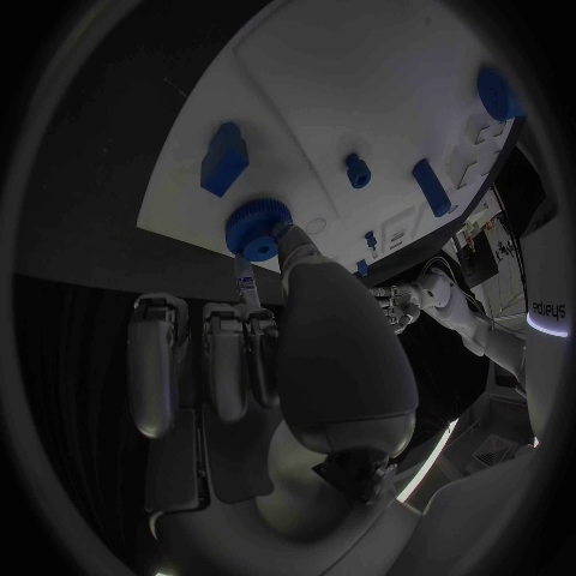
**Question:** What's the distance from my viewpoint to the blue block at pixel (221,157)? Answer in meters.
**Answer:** 0.057 meters.

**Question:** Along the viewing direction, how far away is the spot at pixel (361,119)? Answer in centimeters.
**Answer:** About 6.2 centimeters from the camera.

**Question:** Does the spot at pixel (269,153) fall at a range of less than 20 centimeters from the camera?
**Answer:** yes

